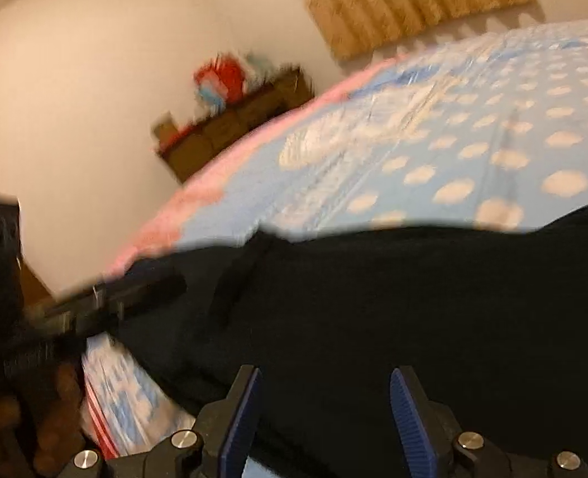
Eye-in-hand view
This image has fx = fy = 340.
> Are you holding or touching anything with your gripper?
My gripper doesn't appear to be holding anything, though black fabric lies right in front of its fingers.
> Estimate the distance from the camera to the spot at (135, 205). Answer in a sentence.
From the viewpoint of this photo, the spot at (135, 205) is 2.25 m away.
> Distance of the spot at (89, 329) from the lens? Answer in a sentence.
The estimated depth of the spot at (89, 329) from the camera is 0.14 m.
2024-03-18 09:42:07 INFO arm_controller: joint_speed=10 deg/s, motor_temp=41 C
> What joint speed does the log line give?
The log line gives a joint speed of 10 deg/s.
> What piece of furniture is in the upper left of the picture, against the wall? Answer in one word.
Dresser
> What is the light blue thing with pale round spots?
A polka-dot blanket
